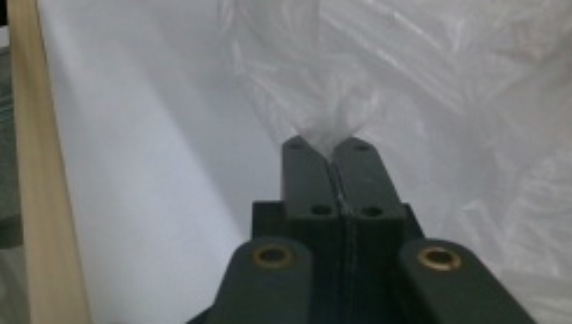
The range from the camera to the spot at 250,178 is 22.6 centimetres.
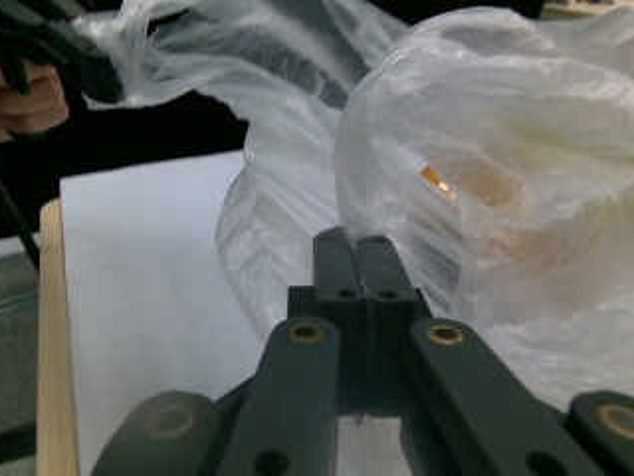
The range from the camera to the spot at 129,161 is 134.9 centimetres.
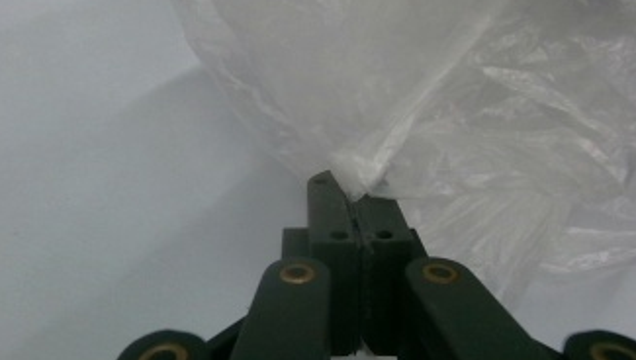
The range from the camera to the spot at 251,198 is 14.0 centimetres.
